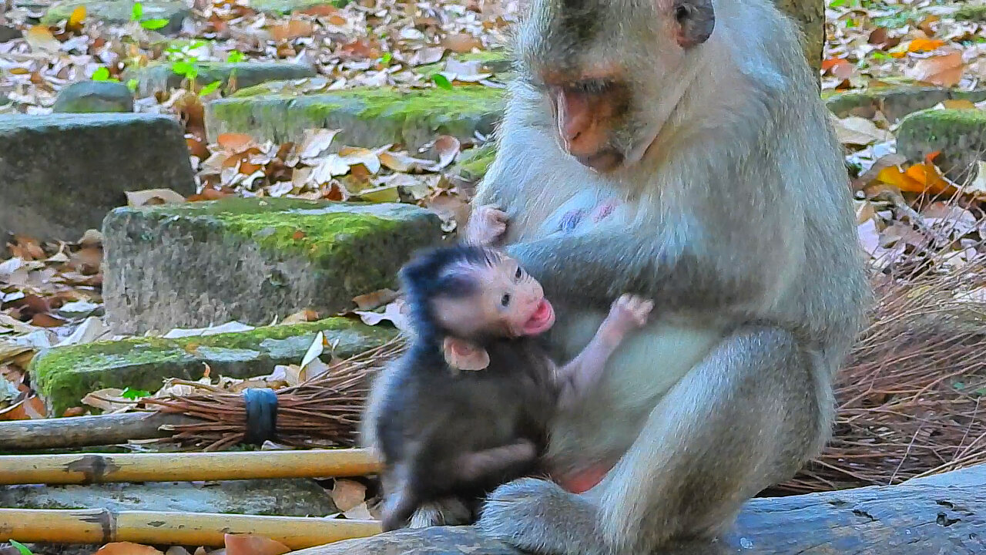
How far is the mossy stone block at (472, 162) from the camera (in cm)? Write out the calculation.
Edges: (491, 142), (465, 181)
Real size ≈ 26.3 cm
Size in the image = √((491 − 465)² + (181 − 142)²) = 47 px
Focal length ≈ 1140 px
Distance = focal length × real size ÷ size in the image = 1140 × 26.3 ÷ 47 = 637.9 cm
